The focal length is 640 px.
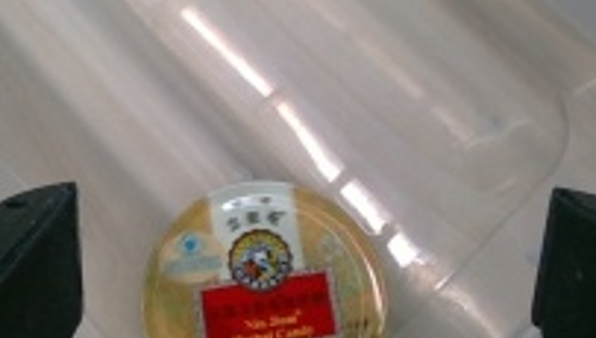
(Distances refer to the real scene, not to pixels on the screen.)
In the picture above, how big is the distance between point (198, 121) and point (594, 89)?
14.6cm

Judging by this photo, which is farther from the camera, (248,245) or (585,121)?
(585,121)

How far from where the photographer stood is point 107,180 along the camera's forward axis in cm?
21.2

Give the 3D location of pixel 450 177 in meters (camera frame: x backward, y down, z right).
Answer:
(-0.228, 0.003, 0.053)

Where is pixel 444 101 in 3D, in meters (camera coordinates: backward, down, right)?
(-0.236, -0.024, 0.052)

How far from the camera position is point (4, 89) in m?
0.217

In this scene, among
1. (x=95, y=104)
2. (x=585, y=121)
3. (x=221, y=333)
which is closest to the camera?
(x=221, y=333)

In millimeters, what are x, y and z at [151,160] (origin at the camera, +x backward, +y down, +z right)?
(-216, -3, -51)

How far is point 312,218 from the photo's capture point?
18.0cm

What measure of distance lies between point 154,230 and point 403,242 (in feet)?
0.276

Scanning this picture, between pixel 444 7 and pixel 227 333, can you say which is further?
pixel 444 7

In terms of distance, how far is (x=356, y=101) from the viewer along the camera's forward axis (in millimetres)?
232

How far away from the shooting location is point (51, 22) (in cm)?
22.6

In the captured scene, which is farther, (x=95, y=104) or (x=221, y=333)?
(x=95, y=104)

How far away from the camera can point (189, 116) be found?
0.222 meters

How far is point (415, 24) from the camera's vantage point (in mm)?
243

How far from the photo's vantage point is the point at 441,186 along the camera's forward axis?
22.7 cm

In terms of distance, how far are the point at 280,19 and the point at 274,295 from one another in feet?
0.360

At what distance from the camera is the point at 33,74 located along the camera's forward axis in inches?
8.63

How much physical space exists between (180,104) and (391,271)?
0.304 ft

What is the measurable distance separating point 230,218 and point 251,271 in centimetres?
1.6

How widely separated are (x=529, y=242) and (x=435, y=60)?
0.239ft

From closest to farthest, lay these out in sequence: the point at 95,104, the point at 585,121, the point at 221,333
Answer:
1. the point at 221,333
2. the point at 95,104
3. the point at 585,121
